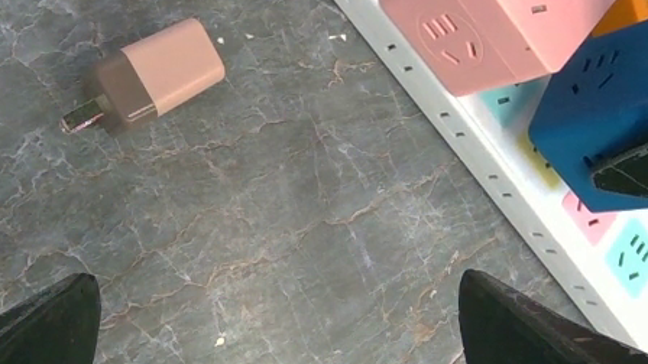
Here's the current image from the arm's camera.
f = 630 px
Input: Sliding a ruler held flat across the picture from its top edge downward, which of the small tan charger @ (165,68) or the white power strip @ (634,265) does the ruler reach first?
Output: the small tan charger
Input: Leave the leftmost of the two items and take the other. Which one gets taken, the small tan charger @ (165,68) or the white power strip @ (634,265)?
Output: the white power strip
Input: Name the side of the small tan charger @ (165,68) where the white power strip @ (634,265) is, right or left.
Output: right
Input: If the gripper ignored the item closer to the image's bottom edge, which of the small tan charger @ (165,68) or the white power strip @ (634,265) would it pick?
Output: the small tan charger
